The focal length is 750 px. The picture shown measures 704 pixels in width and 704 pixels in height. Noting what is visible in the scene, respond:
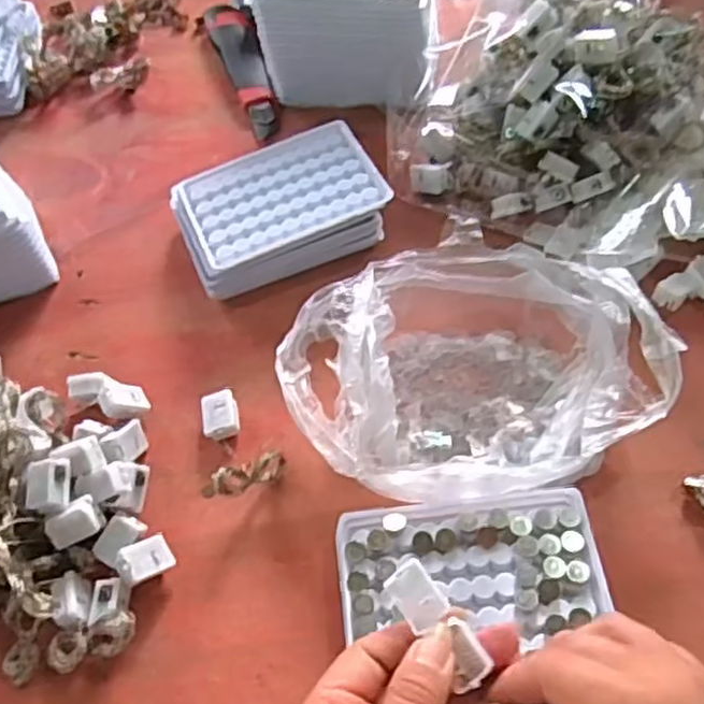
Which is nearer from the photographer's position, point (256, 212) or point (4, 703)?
point (4, 703)

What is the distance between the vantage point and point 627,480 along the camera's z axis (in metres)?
0.420

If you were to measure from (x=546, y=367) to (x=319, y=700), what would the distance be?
255 mm

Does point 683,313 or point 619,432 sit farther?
point 683,313

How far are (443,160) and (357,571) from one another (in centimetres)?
32.7

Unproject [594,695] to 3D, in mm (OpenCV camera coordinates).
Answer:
(89, 127, 271)

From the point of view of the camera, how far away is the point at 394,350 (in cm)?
48.0

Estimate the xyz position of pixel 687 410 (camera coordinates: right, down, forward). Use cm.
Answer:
(20.2, 3.5, 44.6)

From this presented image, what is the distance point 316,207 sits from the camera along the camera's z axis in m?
0.506

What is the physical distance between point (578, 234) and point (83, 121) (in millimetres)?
424

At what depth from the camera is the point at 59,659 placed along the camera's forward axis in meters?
0.373

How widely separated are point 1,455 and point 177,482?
9.6 cm

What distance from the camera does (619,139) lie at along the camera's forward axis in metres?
0.500

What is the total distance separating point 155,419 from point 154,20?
43.4cm

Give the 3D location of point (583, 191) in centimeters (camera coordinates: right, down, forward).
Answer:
(16.0, -11.1, 51.8)

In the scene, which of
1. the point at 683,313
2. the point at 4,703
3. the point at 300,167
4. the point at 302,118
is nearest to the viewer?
the point at 4,703

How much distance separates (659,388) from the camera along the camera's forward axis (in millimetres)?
399

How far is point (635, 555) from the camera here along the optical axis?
1.293 ft

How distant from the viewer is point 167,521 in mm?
424

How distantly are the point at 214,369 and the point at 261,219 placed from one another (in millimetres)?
106

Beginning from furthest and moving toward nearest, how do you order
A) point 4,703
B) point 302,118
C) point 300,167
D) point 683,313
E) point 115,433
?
point 302,118 → point 300,167 → point 683,313 → point 115,433 → point 4,703

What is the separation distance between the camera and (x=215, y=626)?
1.286 feet

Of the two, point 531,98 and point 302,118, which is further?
point 302,118
